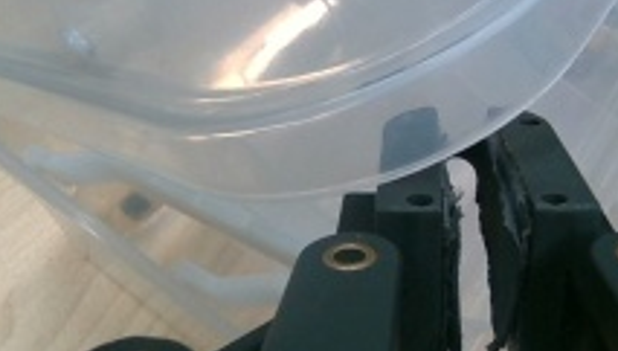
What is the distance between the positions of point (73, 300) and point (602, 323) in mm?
243

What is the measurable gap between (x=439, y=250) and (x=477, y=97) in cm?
2.9

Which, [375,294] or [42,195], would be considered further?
[42,195]

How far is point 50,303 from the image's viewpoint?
0.889ft

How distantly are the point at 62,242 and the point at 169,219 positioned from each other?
4.3cm

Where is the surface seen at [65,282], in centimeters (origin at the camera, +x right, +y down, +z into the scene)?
(-9.7, 4.4, 27.5)

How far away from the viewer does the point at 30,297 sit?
27.1 centimetres

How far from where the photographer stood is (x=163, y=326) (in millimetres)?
269

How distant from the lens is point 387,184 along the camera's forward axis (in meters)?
0.094

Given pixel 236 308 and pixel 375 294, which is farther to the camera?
pixel 236 308

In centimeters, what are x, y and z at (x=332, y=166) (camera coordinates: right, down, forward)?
(0.4, -0.1, 10.6)

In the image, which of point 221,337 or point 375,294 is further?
point 221,337

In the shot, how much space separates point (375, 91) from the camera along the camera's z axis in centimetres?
10.3

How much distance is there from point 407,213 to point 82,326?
216 millimetres

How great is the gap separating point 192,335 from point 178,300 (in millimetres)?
16

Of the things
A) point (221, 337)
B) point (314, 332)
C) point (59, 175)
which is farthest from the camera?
point (59, 175)

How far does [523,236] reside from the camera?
0.080 meters

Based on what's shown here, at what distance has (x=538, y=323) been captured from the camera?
8.1 centimetres

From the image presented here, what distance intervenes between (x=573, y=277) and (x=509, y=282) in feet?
0.037

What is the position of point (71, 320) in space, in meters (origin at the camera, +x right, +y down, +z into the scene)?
(-0.093, 0.058, 0.268)

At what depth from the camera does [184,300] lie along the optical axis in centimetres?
27.4

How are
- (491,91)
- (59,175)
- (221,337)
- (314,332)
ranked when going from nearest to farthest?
(314,332), (491,91), (221,337), (59,175)

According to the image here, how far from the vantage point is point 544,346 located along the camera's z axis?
8.1 centimetres
